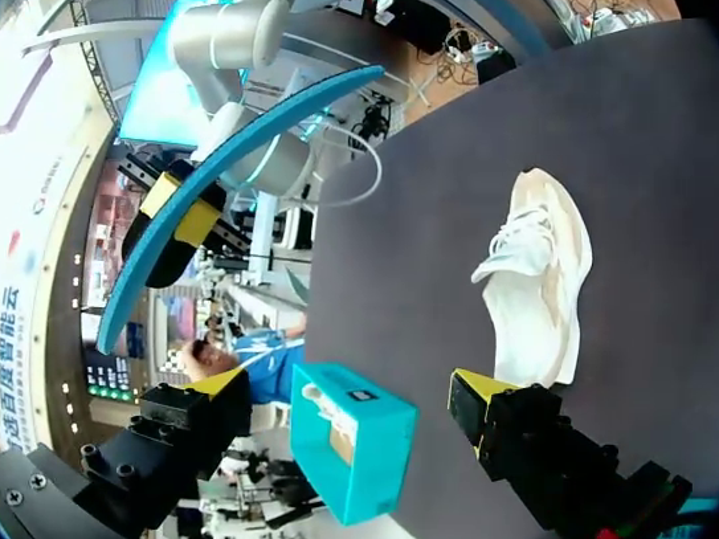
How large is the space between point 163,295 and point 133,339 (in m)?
1.414

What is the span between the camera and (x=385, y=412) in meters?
0.481

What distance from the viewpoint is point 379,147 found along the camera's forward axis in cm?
74.7

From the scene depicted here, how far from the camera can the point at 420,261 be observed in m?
0.562

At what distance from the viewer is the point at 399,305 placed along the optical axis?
604 mm

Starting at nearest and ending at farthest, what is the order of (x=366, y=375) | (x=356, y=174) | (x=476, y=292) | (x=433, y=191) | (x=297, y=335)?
(x=476, y=292), (x=433, y=191), (x=366, y=375), (x=356, y=174), (x=297, y=335)

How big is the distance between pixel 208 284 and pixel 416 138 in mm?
4966

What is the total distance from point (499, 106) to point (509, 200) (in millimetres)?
186

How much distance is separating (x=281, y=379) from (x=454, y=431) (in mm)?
1095

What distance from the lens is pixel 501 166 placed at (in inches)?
15.84

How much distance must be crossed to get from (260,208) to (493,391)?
249.1cm

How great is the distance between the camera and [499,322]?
0.299 meters

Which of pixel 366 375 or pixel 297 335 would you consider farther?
pixel 297 335

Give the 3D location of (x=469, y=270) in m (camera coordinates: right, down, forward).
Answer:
(0.186, 0.002, 0.450)

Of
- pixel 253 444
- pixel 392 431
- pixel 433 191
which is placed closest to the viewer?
pixel 392 431

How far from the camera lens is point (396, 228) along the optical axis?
2.103 ft

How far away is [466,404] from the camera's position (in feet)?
0.287

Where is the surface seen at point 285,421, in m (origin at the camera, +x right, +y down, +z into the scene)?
(-0.735, 1.536, 2.455)

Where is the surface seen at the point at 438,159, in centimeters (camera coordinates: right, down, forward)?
(16.6, -22.7, 53.4)

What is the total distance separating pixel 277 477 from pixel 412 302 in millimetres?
1415

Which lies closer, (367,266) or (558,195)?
(558,195)

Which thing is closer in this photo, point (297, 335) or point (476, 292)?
point (476, 292)

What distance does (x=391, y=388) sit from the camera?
586 mm
